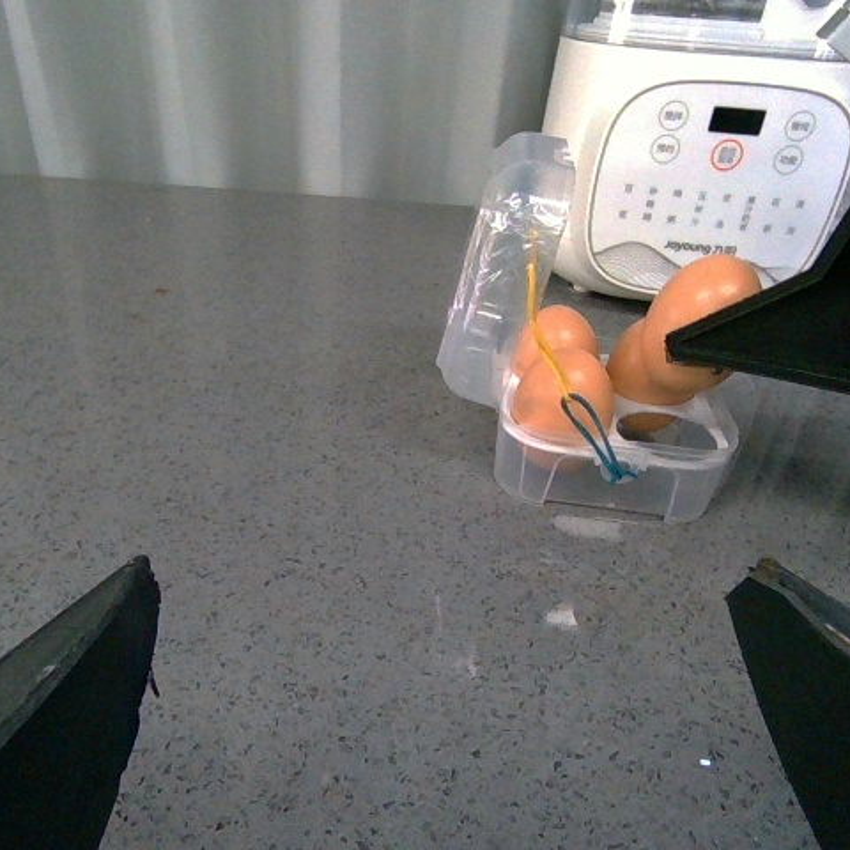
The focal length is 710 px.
Question: In OpenGL-style texture coordinates with v = 0 at the bottom of the image, which has the greater v, the egg @ (714, 282) or the white appliance @ (710, 119)?
A: the white appliance
B: the egg
Answer: A

Question: Would swinging the camera left bring the white appliance @ (710, 119) closer to the middle of the image?
A: yes
B: no
Answer: B

Question: At a constant speed, which of the egg @ (714, 282) or the white appliance @ (710, 119) would the camera reach later if heading straight for it?
A: the egg
B: the white appliance
Answer: B

